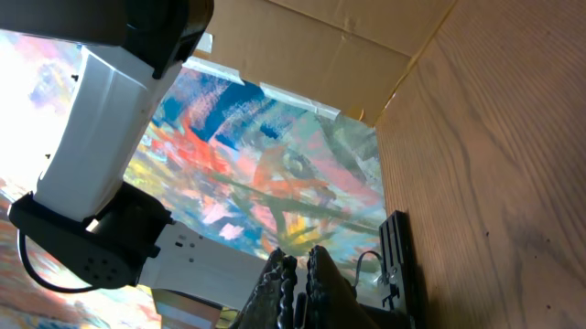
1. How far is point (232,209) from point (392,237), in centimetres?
83.3 cm
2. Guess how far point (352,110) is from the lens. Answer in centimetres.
82.9 cm
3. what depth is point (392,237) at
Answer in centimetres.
50.9 cm
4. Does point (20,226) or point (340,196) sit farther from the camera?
Point (340,196)
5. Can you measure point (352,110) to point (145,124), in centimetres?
65.2 cm
